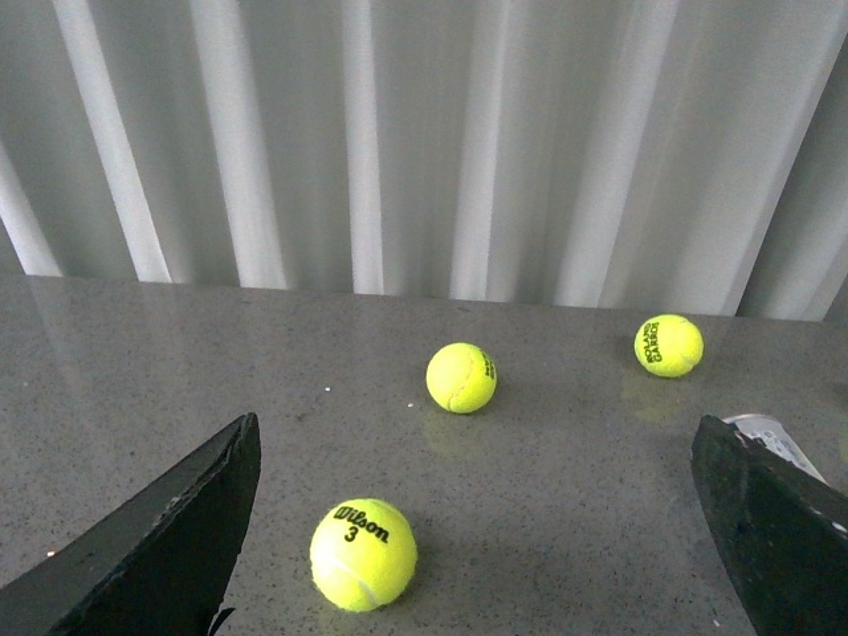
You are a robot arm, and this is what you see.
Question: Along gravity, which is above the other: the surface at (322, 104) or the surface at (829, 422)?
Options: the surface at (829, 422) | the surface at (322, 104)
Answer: the surface at (322, 104)

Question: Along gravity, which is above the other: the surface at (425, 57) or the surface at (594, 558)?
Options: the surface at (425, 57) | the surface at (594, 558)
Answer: the surface at (425, 57)

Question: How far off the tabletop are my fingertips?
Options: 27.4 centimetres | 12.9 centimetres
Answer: 27.4 centimetres

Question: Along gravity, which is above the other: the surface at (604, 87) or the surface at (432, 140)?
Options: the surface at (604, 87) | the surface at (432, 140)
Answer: the surface at (604, 87)

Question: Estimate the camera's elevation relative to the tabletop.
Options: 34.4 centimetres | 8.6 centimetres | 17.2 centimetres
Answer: 34.4 centimetres

